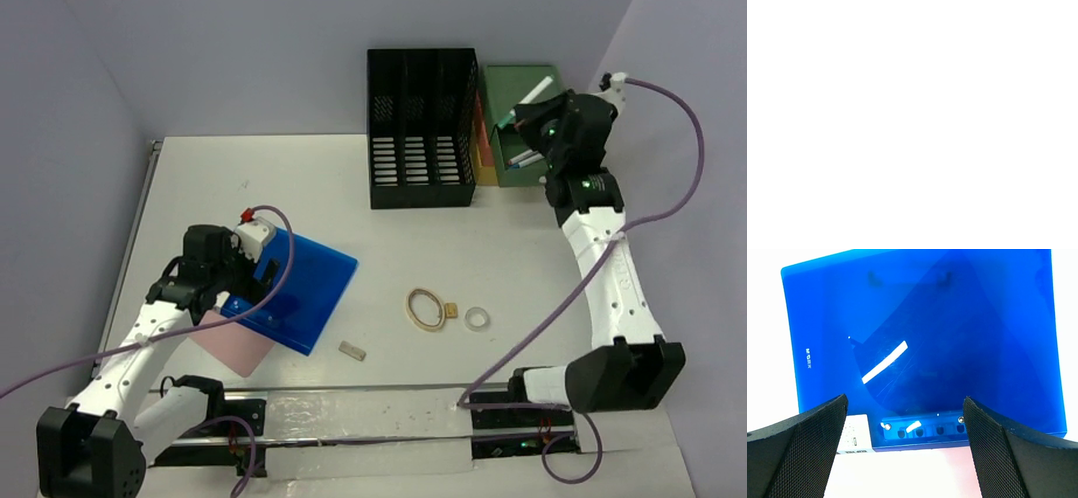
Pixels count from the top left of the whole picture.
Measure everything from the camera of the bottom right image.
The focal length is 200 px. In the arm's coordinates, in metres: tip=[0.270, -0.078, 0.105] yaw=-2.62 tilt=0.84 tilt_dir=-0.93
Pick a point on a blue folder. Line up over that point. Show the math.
Blue folder: pixel (954, 326)
Spot straight below the gripper: (917, 386)
Gap right in the picture ≈ 0.040 m
Gap up in the picture ≈ 0.068 m
Picture right, in the arm's axes = (cos(yaw), sin(yaw)) = (cos(-2.62), sin(-2.62)) = (-0.867, -0.498)
Picture up, in the arm's axes = (-sin(yaw), cos(yaw)) = (0.498, -0.867)
Move = gap right * picture right + gap up * picture up = 0.040 * (-0.867, -0.498) + 0.068 * (0.498, -0.867) = (-0.001, -0.079) m
New position = tip + move = (0.270, -0.078) + (-0.001, -0.079) = (0.269, -0.157) m
Length of the move = sqrt((-0.001)^2 + (-0.079)^2) = 0.079 m
Lined up already (within 0.02 m)? 0.079 >= 0.02, so no
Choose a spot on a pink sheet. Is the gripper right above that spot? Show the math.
Pink sheet: pixel (960, 469)
Spot straight below the gripper: (917, 386)
Gap right in the picture ≈ 0.052 m
Gap up in the picture ≈ -0.102 m
Picture right, in the arm's axes = (cos(yaw), sin(yaw)) = (cos(-2.62), sin(-2.62)) = (-0.867, -0.498)
Picture up, in the arm's axes = (-sin(yaw), cos(yaw)) = (0.498, -0.867)
Move = gap right * picture right + gap up * picture up = 0.052 * (-0.867, -0.498) + (-0.102) * (0.498, -0.867) = (-0.096, 0.063) m
New position = tip + move = (0.270, -0.078) + (-0.096, 0.063) = (0.174, -0.015) m
Length of the move = sqrt((-0.096)^2 + 0.063^2) = 0.115 m
Lined up (within 0.02 m)? 0.115 >= 0.02, so no
